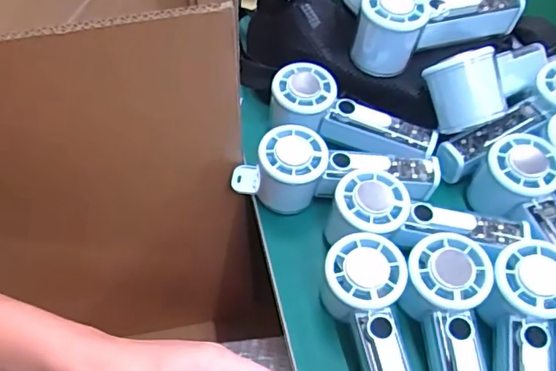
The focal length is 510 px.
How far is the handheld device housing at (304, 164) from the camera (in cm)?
43.6
